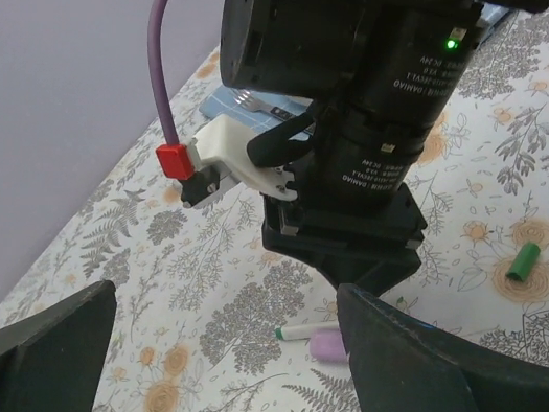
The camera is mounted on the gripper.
**Relative to my fingertips, how far to the side is the green cap at [526, 258]?
A: 0.225 m to the right B: 0.225 m to the left**
A

**What's the depth to the green cap at [526, 258]?
A: 0.149 m B: 0.306 m C: 0.072 m**
B

